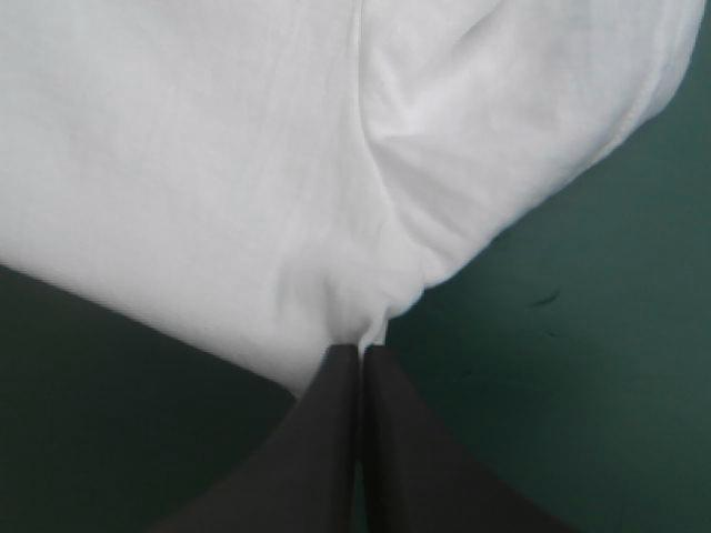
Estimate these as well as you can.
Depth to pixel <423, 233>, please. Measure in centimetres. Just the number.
14.9
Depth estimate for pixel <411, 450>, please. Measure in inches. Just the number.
3.1
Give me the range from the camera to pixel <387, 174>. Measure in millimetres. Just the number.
151
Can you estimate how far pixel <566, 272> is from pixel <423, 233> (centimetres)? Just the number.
4.2
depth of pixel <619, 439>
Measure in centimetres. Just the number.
15.1
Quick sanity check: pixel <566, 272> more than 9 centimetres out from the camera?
Yes.
